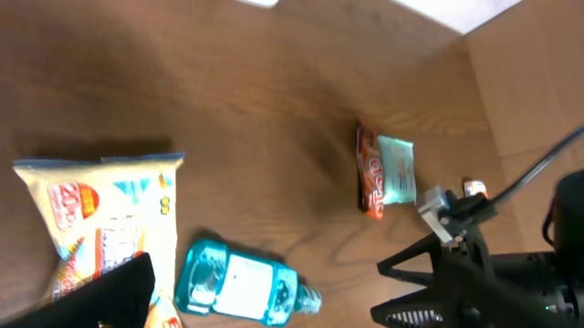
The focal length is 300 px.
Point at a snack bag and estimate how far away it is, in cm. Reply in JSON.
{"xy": [370, 165], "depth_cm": 51.1}
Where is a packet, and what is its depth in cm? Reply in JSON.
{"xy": [106, 200], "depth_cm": 25.7}
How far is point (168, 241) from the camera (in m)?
0.290
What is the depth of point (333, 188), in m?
0.483
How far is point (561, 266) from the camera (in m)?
0.231
